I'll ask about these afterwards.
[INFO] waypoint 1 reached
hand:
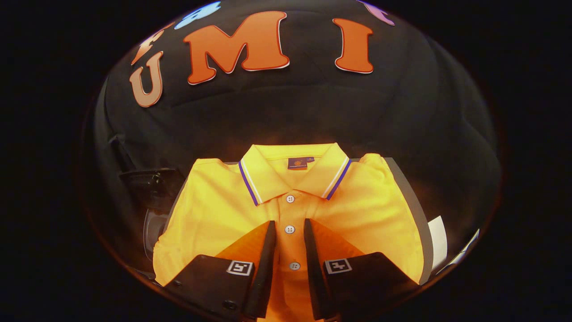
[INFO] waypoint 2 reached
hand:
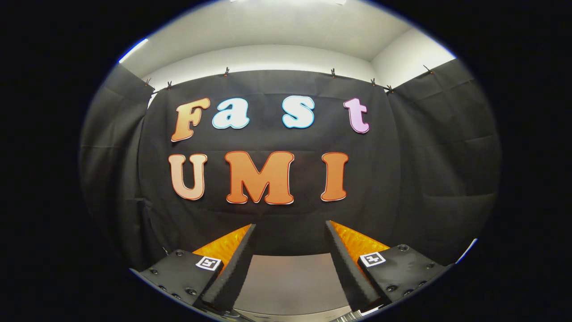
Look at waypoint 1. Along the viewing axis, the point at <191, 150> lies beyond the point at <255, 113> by 12.5 cm.
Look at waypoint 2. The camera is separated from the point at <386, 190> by 80.8 cm.
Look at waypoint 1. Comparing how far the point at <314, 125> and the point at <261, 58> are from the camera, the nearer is the point at <261, 58>.
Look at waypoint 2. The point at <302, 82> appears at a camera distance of 83.5 cm.
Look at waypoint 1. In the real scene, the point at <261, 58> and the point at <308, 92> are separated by 23.4 cm, point to point.
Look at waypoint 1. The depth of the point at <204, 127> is 56.3 cm.
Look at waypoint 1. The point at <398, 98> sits 44.4 cm from the camera.
